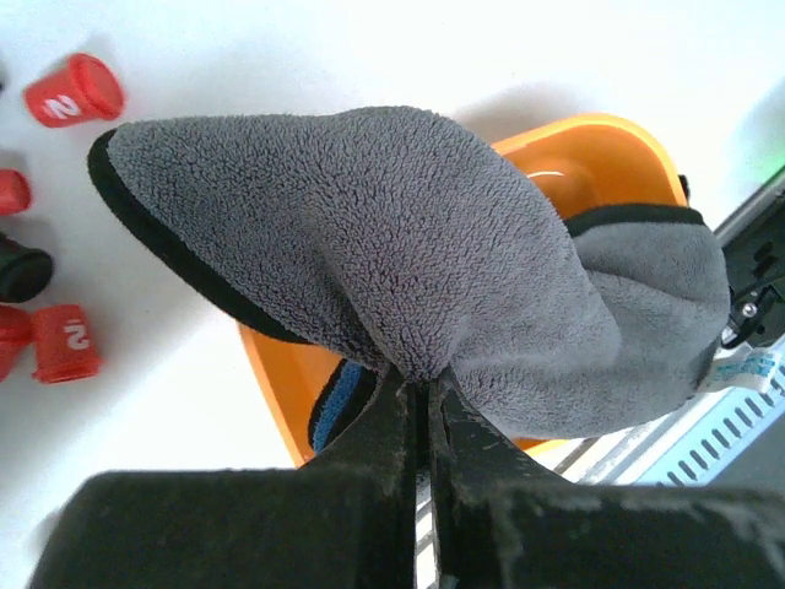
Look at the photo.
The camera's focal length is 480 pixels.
More than 12 cm wide: is that true of the cloth @ (x=369, y=233)? Format: JSON -> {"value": false}
What's the camera depth reading for the cloth @ (x=369, y=233)? Measure in cm. Format: JSON -> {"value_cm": 11.7}
